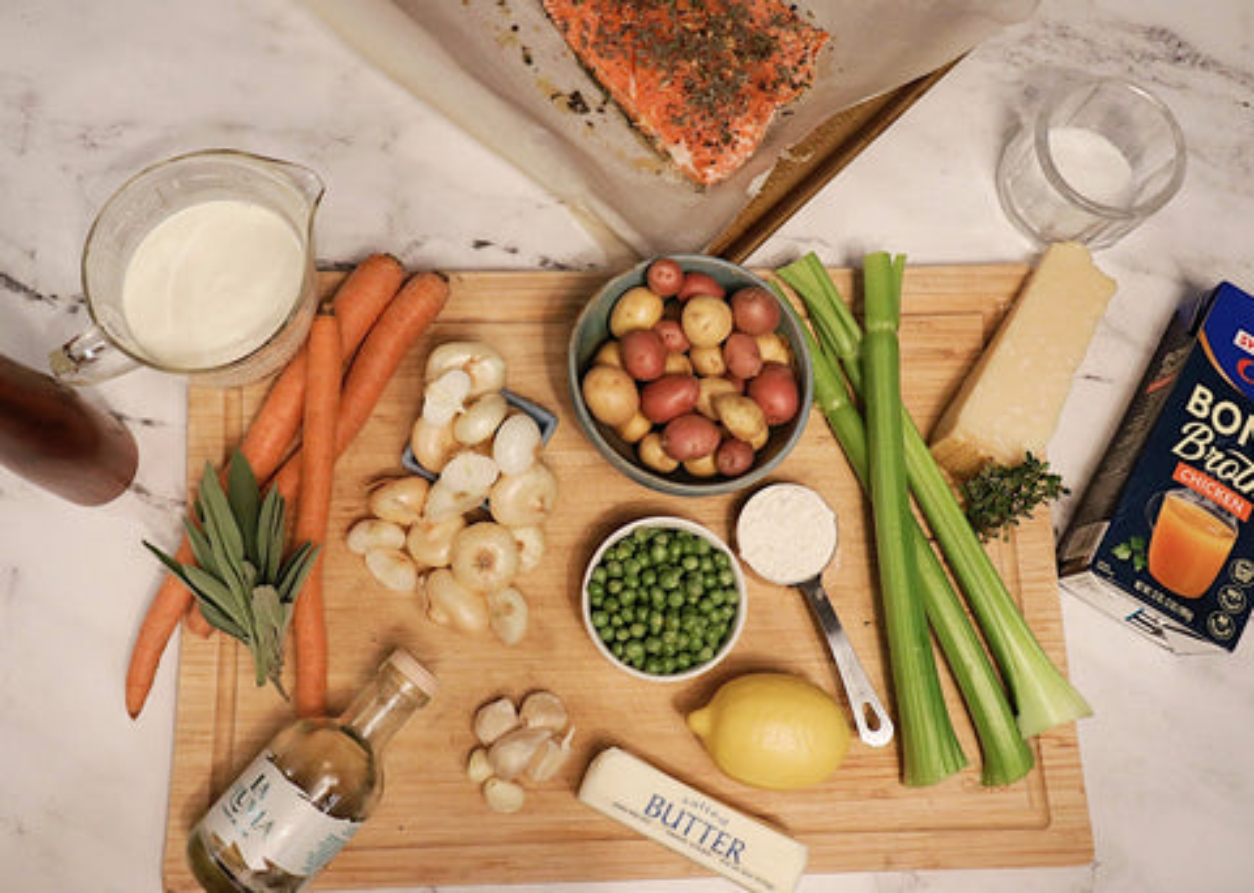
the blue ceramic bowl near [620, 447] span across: 12 centimetres
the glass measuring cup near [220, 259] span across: 11 centimetres
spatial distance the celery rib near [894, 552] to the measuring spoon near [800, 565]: 5 centimetres
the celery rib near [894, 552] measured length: 26 centimetres
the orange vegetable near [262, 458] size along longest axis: 26 centimetres
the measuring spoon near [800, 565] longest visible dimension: 14 centimetres
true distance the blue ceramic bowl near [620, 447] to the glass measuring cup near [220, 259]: 21 centimetres
